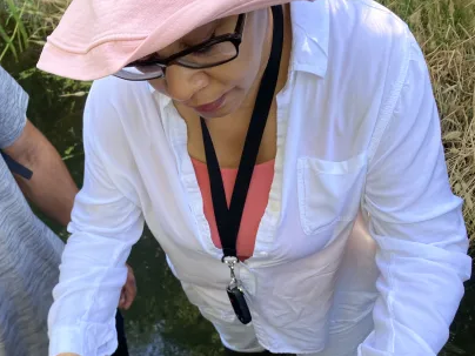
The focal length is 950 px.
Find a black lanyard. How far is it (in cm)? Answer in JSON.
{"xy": [246, 168], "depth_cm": 113.8}
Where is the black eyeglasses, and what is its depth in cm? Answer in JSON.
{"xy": [189, 56], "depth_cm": 96.1}
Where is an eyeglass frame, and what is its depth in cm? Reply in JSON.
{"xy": [194, 48], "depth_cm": 94.7}
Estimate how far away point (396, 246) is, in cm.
111.7
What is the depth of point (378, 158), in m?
1.07
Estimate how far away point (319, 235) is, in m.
1.17
